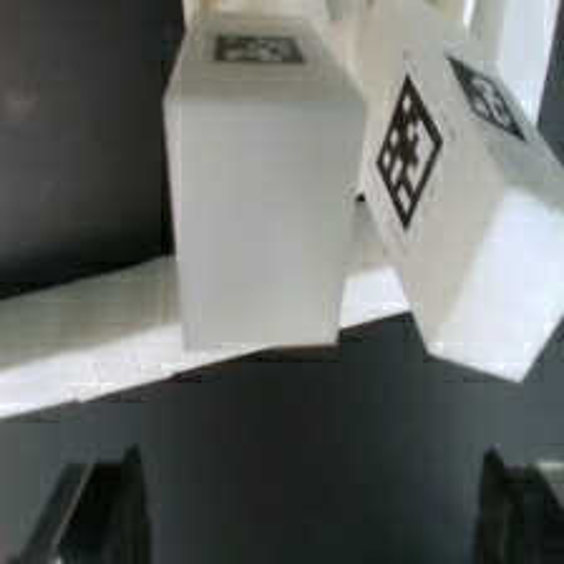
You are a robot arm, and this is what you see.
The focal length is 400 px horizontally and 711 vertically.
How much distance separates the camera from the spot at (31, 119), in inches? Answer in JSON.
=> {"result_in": 7.1}
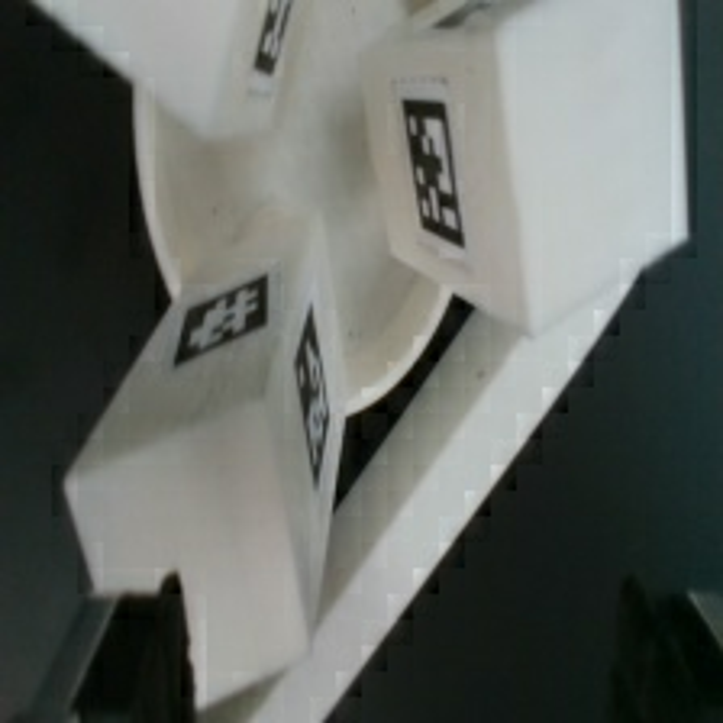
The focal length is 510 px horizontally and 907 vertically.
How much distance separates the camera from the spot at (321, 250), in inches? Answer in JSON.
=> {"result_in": 5.4}
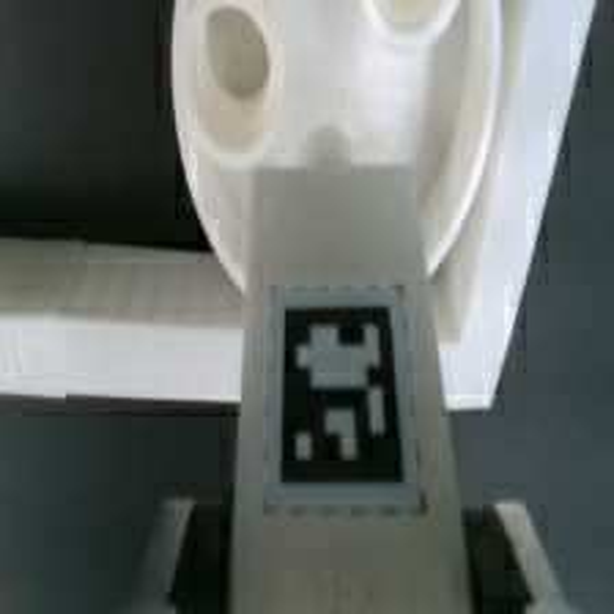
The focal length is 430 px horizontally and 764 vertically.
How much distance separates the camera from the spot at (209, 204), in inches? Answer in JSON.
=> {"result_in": 5.9}
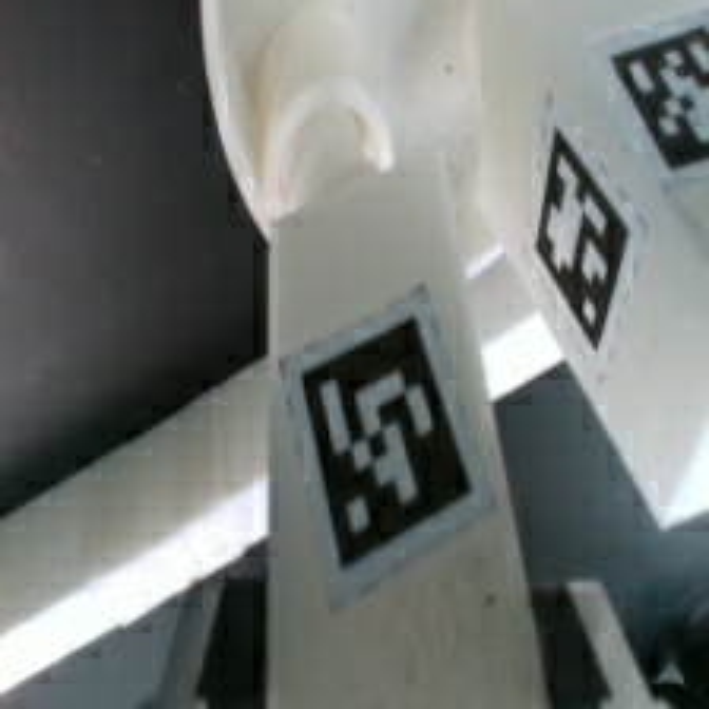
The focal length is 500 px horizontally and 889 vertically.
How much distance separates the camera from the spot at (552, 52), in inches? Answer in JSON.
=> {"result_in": 4.1}
